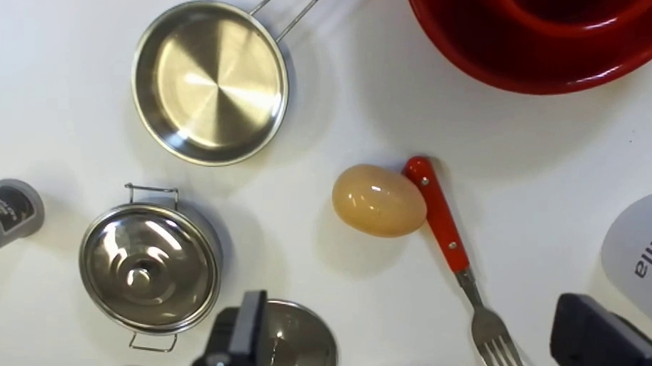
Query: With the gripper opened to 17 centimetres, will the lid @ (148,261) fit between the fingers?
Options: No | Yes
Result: Yes
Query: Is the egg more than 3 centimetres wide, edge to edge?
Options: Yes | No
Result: Yes
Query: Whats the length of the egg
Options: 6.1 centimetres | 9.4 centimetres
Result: 6.1 centimetres
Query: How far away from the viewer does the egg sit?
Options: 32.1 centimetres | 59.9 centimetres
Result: 32.1 centimetres
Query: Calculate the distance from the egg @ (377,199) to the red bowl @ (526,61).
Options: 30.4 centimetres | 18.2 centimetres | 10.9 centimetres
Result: 10.9 centimetres
